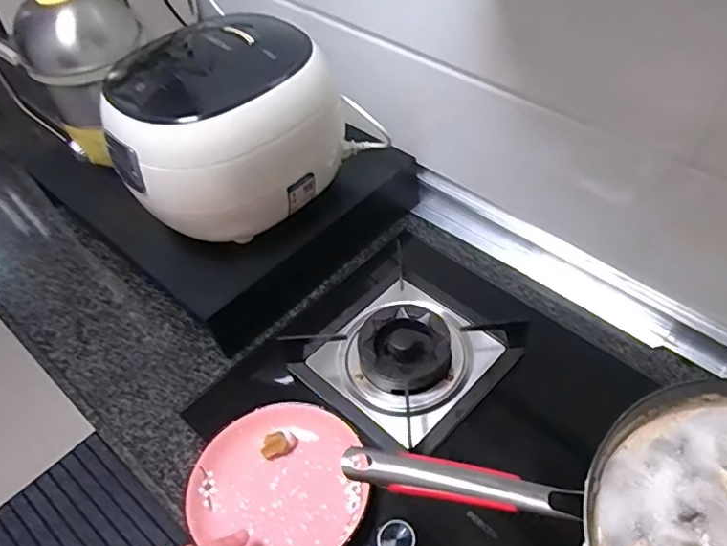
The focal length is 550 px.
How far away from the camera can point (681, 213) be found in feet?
2.767

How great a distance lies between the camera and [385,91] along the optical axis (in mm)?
835

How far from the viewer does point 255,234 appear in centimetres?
77.3

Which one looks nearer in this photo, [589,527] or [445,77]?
[589,527]

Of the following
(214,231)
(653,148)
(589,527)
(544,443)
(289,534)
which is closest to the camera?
(589,527)

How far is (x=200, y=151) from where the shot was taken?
2.208 feet

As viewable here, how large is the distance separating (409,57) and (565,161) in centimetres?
29.3

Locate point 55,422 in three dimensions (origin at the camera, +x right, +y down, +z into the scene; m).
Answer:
(-1.026, 0.510, 1.884)

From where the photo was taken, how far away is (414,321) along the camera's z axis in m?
0.721

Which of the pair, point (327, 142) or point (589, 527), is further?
point (327, 142)

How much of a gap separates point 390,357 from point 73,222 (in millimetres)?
633

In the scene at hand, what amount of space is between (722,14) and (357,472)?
2.506 ft

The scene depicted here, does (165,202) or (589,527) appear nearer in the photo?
(589,527)

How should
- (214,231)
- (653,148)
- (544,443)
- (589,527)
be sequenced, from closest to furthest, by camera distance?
(589,527), (544,443), (214,231), (653,148)

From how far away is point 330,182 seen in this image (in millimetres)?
806

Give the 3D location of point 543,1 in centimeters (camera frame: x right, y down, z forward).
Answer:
(24.1, -35.5, 74.8)

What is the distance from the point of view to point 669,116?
0.817 m

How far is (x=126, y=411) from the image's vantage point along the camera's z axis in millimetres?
747

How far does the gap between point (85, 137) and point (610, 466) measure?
33.04 inches

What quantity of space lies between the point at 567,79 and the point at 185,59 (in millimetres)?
539

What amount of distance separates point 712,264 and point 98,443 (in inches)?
66.25

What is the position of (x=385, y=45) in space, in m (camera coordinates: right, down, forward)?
(0.036, -0.325, 0.833)

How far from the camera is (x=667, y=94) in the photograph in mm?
805
